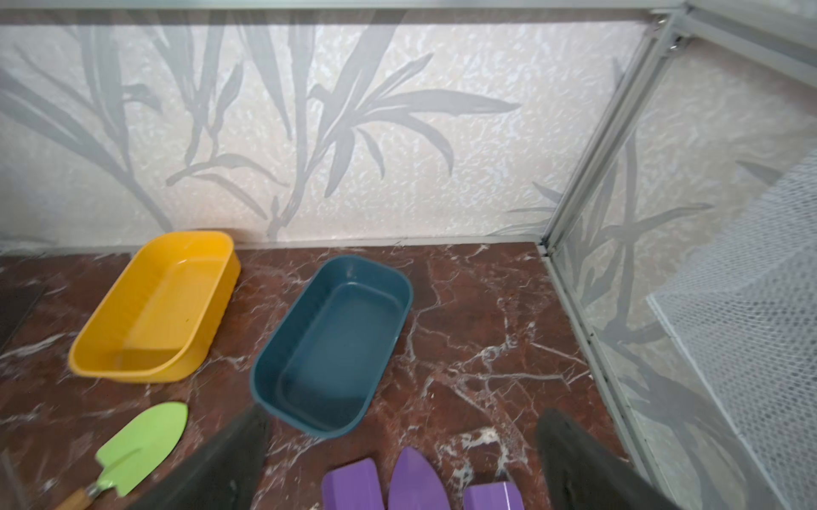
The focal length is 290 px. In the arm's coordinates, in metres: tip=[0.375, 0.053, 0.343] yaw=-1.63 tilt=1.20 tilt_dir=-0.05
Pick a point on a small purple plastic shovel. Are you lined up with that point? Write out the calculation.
Small purple plastic shovel: pixel (415, 491)
Going straight down, the gripper lands at: (407, 502)
Offset right in the picture: about 0.010 m
Offset up in the picture: about 0.009 m
Picture right, in the arm's axes = (cos(yaw), sin(yaw)) = (cos(-1.63), sin(-1.63)) = (-0.059, -0.998)
Picture up, in the arm's axes = (-sin(yaw), cos(yaw)) = (0.998, -0.059)
Move = offset right * picture right + offset up * picture up = 0.010 * (-0.059, -0.998) + 0.009 * (0.998, -0.059) = (0.008, -0.011) m
New position = tip + move = (0.375, 0.053) + (0.008, -0.011) = (0.383, 0.042) m
Length of the move = sqrt(0.008^2 + (-0.011)^2) = 0.014 m
Lined up (within 0.02 m)? 0.014 < 0.02, so yes
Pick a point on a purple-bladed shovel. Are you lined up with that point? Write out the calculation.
Purple-bladed shovel: pixel (350, 485)
Going straight down, the gripper lands at: (407, 502)
Offset right in the picture: about -0.070 m
Offset up in the picture: about 0.014 m
Picture right, in the arm's axes = (cos(yaw), sin(yaw)) = (cos(-1.63), sin(-1.63)) = (-0.059, -0.998)
Picture up, in the arm's axes = (-sin(yaw), cos(yaw)) = (0.998, -0.059)
Move = offset right * picture right + offset up * picture up = -0.070 * (-0.059, -0.998) + 0.014 * (0.998, -0.059) = (0.018, 0.069) m
New position = tip + move = (0.375, 0.053) + (0.018, 0.069) = (0.393, 0.122) m
Length of the move = sqrt(0.018^2 + 0.069^2) = 0.071 m
Lined up (within 0.02 m)? 0.071 >= 0.02, so no
